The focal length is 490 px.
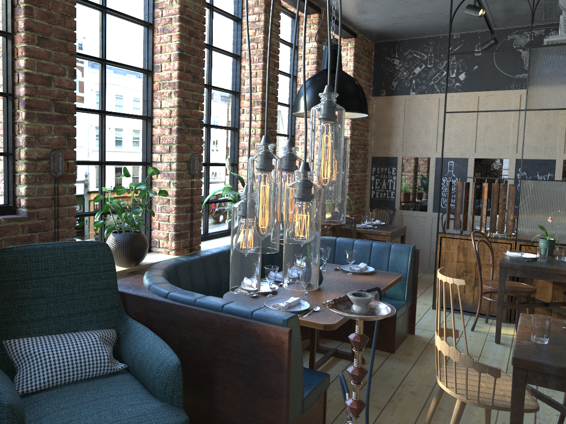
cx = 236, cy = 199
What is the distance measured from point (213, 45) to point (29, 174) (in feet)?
7.60

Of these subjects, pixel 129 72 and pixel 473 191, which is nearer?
pixel 129 72

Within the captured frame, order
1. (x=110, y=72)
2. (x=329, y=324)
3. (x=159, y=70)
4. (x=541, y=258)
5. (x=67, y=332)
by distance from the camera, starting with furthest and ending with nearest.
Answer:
(x=541, y=258) → (x=159, y=70) → (x=110, y=72) → (x=329, y=324) → (x=67, y=332)

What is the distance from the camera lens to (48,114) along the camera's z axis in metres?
2.62

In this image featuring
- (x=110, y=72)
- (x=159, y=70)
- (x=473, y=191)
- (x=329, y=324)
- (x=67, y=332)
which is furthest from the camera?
(x=473, y=191)

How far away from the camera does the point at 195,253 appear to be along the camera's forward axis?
146 inches

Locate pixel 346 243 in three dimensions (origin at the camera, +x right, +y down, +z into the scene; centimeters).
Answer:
(103, 41, 455)

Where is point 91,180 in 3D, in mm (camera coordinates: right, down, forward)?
(-973, -125, 3260)

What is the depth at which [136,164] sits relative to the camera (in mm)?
3562

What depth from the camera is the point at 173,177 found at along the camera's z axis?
3577 millimetres

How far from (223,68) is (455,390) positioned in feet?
10.6

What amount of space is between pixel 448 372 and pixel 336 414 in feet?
2.50

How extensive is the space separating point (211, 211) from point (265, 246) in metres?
3.37

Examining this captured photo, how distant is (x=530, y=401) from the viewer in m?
2.28

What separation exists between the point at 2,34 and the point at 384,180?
5.79 metres

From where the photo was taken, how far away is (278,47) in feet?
15.5

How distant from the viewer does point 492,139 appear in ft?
20.9

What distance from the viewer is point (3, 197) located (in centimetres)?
258

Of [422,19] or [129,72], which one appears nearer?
[129,72]

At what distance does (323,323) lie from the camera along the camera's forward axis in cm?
265

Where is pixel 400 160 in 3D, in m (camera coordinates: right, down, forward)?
(2.36, -0.56, 7.02)

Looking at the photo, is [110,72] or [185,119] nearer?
[110,72]

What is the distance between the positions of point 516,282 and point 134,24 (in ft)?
13.5
